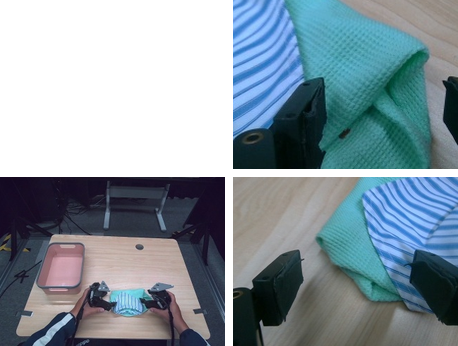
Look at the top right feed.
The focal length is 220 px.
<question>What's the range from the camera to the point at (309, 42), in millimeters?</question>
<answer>The distance from the camera to the point at (309, 42) is 111 mm.</answer>
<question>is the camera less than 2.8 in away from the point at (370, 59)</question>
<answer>no</answer>
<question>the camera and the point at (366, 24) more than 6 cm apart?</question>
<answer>yes</answer>
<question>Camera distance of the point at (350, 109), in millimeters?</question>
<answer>From the lens, the point at (350, 109) is about 92 mm away.</answer>
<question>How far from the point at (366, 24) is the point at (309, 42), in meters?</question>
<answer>The distance of the point at (309, 42) from the point at (366, 24) is about 0.030 m.</answer>
